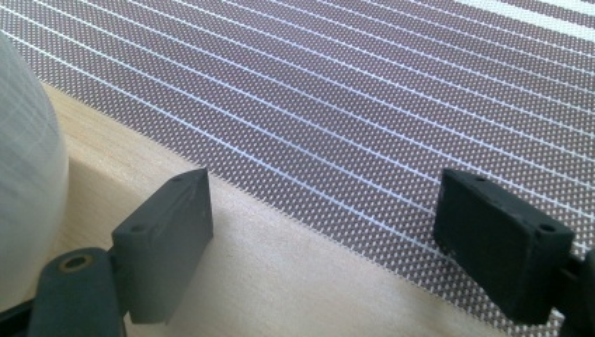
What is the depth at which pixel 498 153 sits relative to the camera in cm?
11.8

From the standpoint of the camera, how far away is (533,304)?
0.206 feet

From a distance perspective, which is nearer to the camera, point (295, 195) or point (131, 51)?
point (295, 195)

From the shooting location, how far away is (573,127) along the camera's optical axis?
0.12 meters

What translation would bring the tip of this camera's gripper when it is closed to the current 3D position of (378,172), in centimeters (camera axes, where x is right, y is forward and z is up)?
(2.2, 0.2, 0.5)

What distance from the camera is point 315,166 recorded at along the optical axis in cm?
11.5

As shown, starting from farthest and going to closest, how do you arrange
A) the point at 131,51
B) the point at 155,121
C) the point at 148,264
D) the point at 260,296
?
the point at 131,51 → the point at 155,121 → the point at 260,296 → the point at 148,264

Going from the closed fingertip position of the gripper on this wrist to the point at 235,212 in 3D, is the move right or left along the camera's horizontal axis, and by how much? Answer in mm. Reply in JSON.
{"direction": "left", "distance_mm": 30}

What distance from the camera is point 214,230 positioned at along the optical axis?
0.10 meters

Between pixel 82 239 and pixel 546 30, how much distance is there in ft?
0.75

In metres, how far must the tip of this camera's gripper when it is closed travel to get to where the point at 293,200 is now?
0.01

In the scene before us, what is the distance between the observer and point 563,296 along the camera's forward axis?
0.197 ft

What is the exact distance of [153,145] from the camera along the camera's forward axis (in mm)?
119

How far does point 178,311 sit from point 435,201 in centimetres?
9.2

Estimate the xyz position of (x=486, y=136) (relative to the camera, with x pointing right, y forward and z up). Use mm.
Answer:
(76, 122, 12)

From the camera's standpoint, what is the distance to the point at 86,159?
11.6 centimetres

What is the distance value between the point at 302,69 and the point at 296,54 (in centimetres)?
1.1

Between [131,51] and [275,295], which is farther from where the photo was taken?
[131,51]

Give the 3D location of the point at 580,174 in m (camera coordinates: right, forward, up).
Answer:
(0.107, 0.114, -0.003)

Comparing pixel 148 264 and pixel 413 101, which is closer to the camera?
pixel 148 264

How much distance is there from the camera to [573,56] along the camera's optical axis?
0.15 metres

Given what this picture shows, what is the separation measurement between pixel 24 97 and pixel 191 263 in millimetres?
52

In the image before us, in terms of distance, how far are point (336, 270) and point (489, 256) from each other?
0.04m

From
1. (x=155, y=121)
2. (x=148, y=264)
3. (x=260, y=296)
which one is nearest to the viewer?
(x=148, y=264)

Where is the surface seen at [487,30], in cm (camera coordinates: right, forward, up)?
(9.8, 15.5, 7.0)

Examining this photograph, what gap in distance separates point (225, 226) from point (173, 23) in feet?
0.38

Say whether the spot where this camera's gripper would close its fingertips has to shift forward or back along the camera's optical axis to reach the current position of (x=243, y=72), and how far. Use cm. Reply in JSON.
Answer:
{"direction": "forward", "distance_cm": 2.7}
